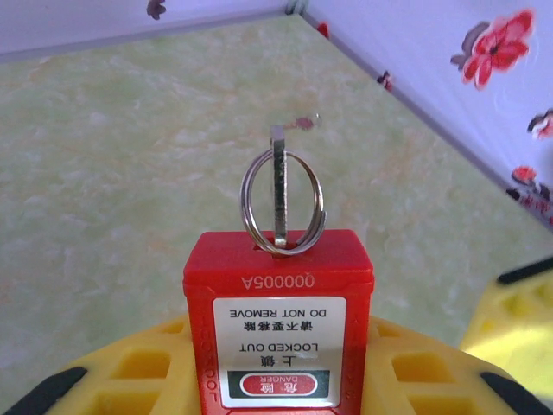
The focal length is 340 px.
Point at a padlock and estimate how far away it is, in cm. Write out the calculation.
Pixel: (279, 306)
Edges: (184, 270), (372, 270)
Size in pixels = 372 - 184 = 188 px
Physical size ≈ 3.7 cm
Distance = focal length · physical size / size in pixels = 340 · 3.7 / 188 = 6.7 cm
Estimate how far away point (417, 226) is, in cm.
44.4
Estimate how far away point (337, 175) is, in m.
0.450
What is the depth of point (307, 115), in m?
0.502
